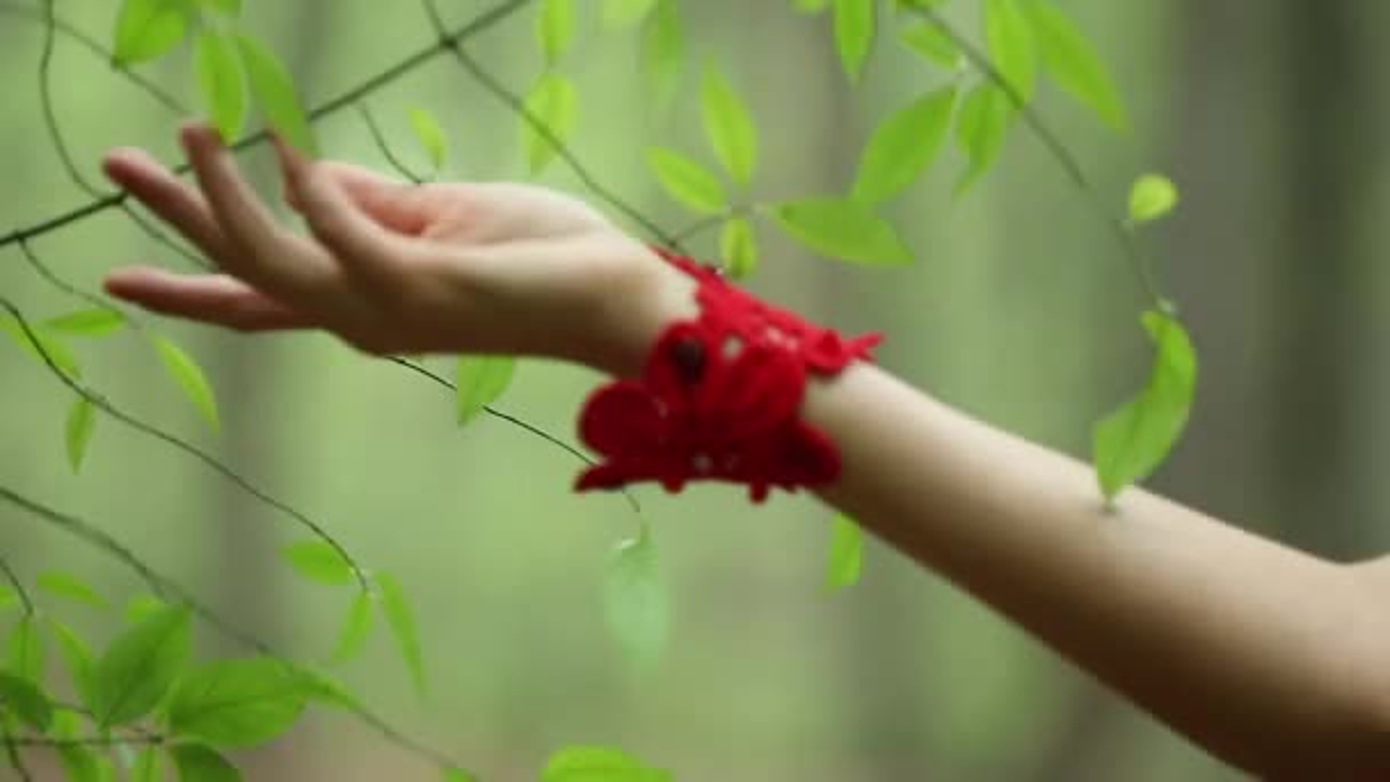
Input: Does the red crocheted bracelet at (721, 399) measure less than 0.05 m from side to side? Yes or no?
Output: No
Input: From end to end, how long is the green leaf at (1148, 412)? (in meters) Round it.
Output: About 0.05 m
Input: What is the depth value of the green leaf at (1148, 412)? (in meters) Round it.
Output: About 0.59 m
